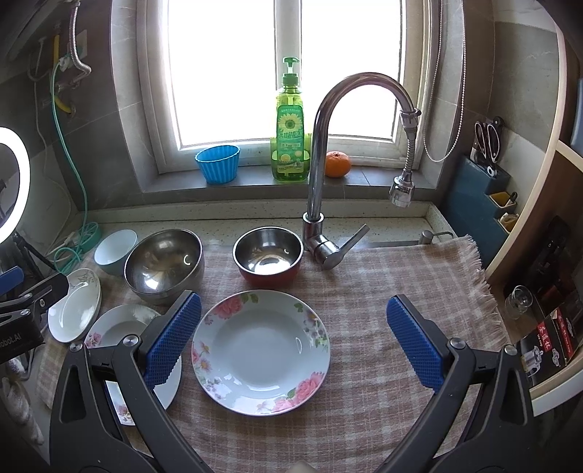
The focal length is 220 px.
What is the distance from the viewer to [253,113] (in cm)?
53.4

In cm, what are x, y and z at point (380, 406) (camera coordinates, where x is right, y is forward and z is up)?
(11.5, 20.8, -23.1)

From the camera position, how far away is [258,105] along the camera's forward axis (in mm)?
520

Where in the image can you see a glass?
[520, 298]

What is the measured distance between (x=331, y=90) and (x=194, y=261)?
0.325 metres

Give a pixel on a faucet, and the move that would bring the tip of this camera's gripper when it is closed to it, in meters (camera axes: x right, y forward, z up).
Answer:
(321,175), offset (0.041, 0.197, 0.118)

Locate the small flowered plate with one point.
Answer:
(260, 352)

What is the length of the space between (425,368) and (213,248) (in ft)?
1.501

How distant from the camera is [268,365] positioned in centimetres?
25.9

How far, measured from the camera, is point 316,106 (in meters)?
0.543

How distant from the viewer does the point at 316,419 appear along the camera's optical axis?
0.666 feet

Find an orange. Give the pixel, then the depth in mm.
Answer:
(337, 165), 504 mm

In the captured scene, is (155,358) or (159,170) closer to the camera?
(155,358)

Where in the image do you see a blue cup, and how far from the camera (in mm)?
(218, 163), 471 mm

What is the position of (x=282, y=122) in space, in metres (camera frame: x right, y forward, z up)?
(-0.020, 0.424, 0.221)

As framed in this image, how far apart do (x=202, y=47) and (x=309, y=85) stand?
1.014 ft

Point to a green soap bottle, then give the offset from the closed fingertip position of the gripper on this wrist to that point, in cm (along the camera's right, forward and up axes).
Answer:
(290, 128), offset (-0.5, 30.3, 24.7)

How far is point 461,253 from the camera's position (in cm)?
38.4

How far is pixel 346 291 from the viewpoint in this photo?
352 millimetres

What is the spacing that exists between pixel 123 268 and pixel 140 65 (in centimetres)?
51.5

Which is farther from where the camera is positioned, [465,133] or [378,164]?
[378,164]

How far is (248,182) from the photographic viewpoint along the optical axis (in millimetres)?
519

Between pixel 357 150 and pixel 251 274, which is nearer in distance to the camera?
pixel 251 274
